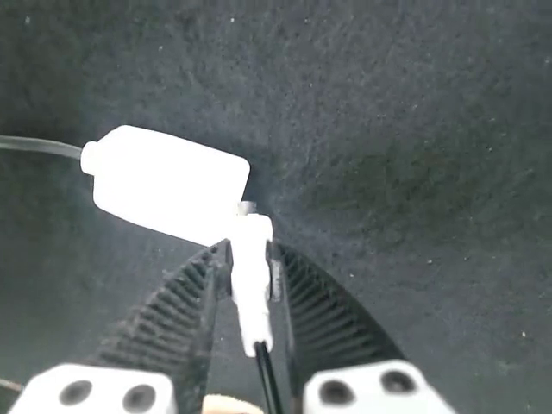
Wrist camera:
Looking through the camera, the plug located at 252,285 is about 12 cm away.
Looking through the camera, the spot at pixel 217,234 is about 14 cm away.
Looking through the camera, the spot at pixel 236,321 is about 18 cm away.
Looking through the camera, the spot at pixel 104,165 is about 13 cm away.
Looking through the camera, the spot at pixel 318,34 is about 12 cm away.
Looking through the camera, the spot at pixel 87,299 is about 18 cm away.
